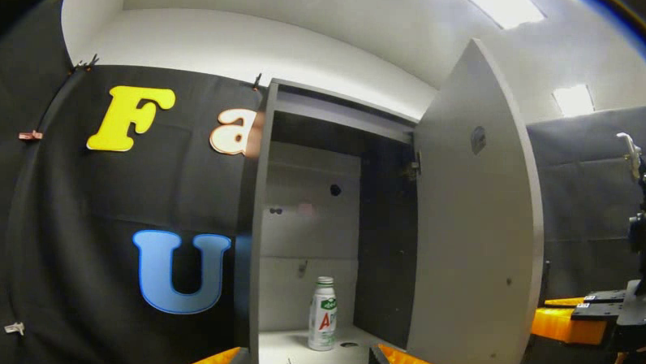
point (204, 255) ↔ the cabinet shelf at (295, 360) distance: 47.3cm
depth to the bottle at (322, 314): 53.8cm
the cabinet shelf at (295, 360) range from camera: 43.4cm
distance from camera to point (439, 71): 185.0cm
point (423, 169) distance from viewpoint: 59.6cm
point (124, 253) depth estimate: 60.4cm
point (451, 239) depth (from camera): 47.1cm
